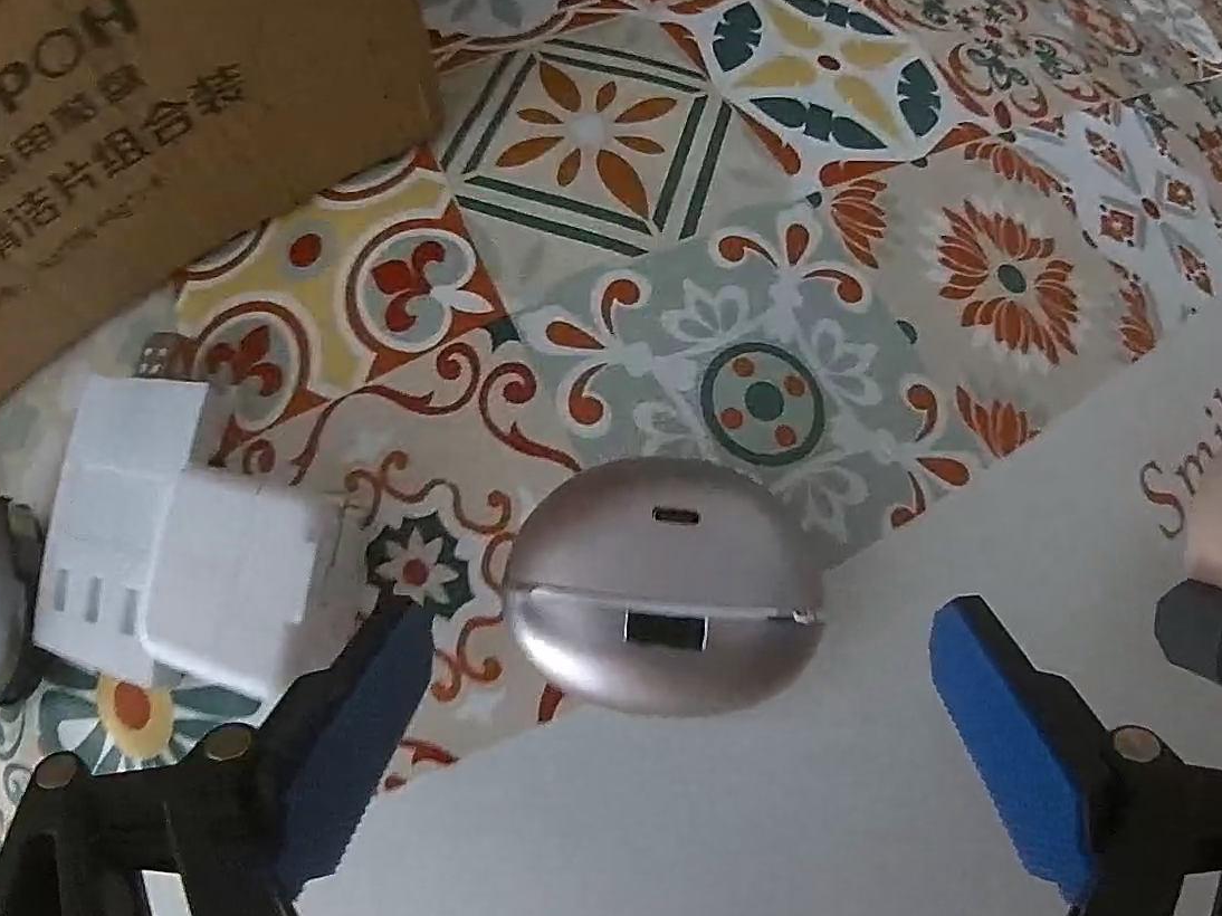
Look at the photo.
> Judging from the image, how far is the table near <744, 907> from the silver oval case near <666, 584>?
8.0 centimeters
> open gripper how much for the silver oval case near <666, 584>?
6.1 centimeters
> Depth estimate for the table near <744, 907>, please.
12.3 centimeters
